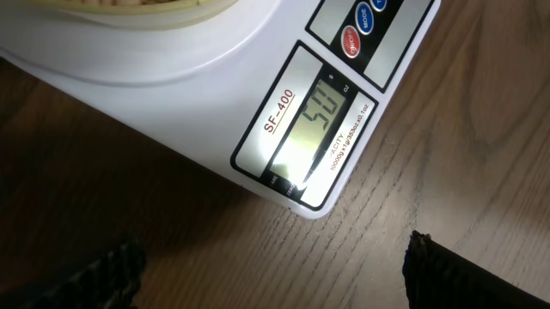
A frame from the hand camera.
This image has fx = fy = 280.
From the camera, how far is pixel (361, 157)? 6.6 inches
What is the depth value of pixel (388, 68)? 6.0 inches
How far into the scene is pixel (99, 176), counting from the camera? 5.4 inches
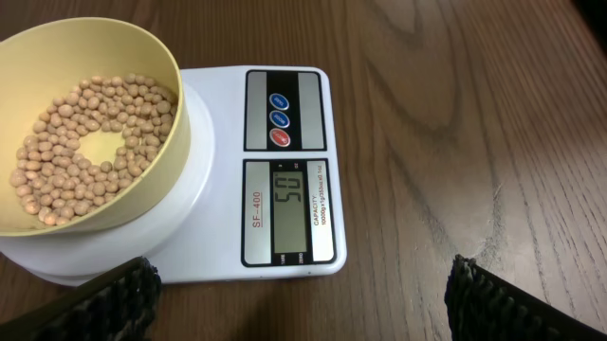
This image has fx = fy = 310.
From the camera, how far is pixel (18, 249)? 6.1 inches
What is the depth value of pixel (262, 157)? 8.0 inches
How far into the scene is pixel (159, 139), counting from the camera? 7.1 inches
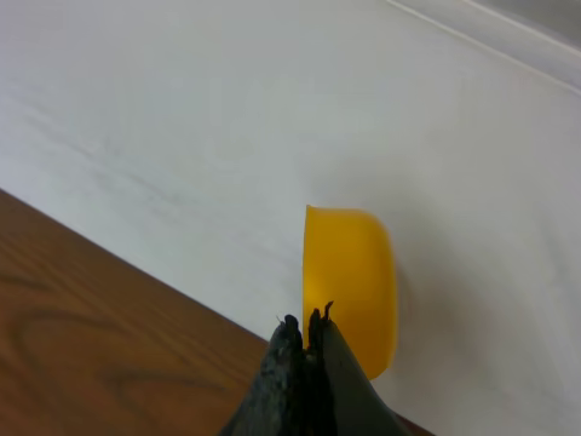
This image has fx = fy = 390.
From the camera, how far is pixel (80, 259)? 17.1 inches
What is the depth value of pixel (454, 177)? 10.2 inches
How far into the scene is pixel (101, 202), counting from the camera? 15.6 inches
